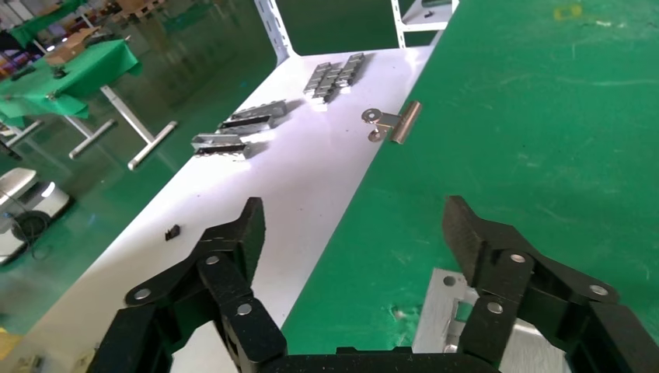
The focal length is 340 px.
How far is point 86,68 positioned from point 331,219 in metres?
2.154

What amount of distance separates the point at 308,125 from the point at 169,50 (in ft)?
13.634

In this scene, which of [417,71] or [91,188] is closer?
[417,71]

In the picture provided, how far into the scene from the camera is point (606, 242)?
24.8 centimetres

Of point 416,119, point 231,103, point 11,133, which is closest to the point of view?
point 416,119

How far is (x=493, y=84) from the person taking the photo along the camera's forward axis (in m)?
0.409

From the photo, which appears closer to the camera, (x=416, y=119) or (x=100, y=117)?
(x=416, y=119)

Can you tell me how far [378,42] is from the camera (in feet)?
8.200

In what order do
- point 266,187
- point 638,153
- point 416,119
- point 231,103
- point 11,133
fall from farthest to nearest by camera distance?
point 11,133, point 231,103, point 266,187, point 416,119, point 638,153

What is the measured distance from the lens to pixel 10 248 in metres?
2.131

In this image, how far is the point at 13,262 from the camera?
6.932 ft

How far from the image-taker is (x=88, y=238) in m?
2.053

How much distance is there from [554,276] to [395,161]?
0.273 metres

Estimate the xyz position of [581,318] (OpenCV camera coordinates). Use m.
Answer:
(0.071, 0.036, 0.095)

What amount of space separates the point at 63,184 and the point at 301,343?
313.1 centimetres

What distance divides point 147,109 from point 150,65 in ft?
3.716

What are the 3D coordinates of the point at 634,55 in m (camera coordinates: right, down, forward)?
(0.336, -0.150, 0.371)

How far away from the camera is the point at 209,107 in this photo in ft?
8.997

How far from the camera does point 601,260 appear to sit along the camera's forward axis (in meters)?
0.241

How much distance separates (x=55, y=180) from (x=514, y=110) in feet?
10.970

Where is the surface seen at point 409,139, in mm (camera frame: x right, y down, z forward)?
(91, -59, 388)

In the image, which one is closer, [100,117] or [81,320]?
[81,320]

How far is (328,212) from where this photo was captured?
1.704 ft
